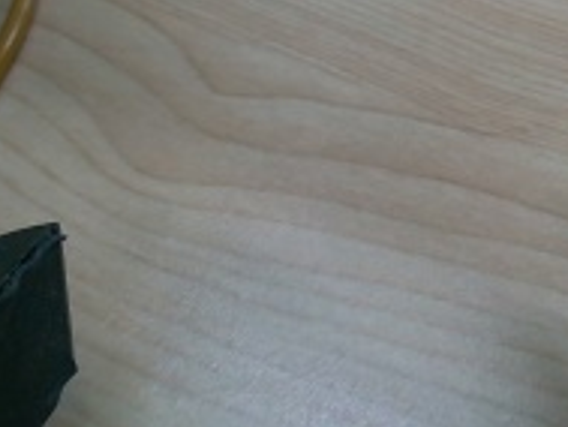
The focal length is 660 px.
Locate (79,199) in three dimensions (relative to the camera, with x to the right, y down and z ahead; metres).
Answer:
(-0.041, -0.003, 0.130)

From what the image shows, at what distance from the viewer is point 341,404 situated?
11.0 centimetres

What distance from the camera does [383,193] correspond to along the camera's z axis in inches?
5.05

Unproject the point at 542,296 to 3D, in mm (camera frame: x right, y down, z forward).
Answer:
(46, 15, 117)

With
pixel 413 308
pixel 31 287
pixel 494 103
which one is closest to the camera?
pixel 31 287

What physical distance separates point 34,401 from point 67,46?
0.307ft

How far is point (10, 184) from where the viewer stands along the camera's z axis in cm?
13.3

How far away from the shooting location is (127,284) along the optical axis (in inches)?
4.78

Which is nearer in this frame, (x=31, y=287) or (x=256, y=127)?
(x=31, y=287)

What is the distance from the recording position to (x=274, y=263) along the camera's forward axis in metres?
0.122

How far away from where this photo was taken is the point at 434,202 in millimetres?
127

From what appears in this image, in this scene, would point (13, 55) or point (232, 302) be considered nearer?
point (232, 302)

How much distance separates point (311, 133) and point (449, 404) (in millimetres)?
59

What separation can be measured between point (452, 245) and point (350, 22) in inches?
2.32

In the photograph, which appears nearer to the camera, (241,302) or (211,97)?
(241,302)

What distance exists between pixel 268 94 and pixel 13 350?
0.269 ft

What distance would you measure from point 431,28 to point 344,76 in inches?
0.95

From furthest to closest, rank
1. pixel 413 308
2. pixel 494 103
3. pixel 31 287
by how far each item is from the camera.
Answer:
1. pixel 494 103
2. pixel 413 308
3. pixel 31 287

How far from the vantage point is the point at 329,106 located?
0.455ft

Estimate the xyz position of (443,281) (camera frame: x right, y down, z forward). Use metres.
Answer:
(0.029, 0.012, 0.119)

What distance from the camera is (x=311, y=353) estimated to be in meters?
0.114

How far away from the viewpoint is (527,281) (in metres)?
0.118

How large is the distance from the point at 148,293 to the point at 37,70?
6.2 centimetres
